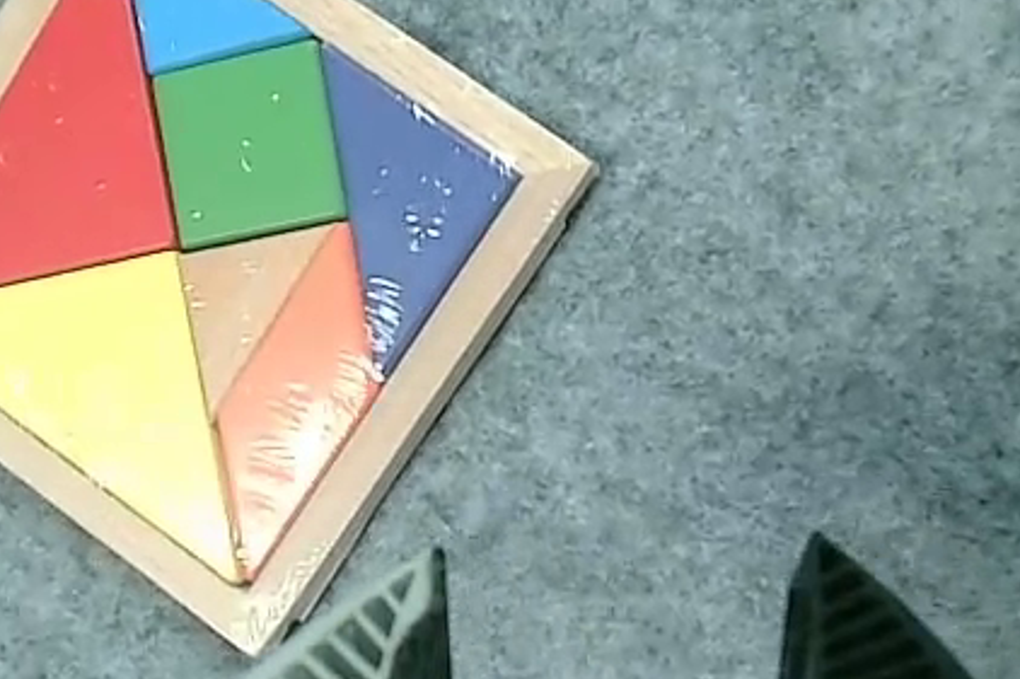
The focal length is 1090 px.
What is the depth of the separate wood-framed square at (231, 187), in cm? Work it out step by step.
True size ~ 11.7 cm
Opposite edges: (32, 487), (356, 0)
Size in the image = sqrt((356 - 32)**2 + (487 - 0)**2) = 585 px
Distance from the camera = focal length * true size / size in the image = 1090 * 11.7 / 585 = 21.8 cm
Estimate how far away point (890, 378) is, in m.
0.204
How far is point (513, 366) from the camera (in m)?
0.215
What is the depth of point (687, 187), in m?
0.208
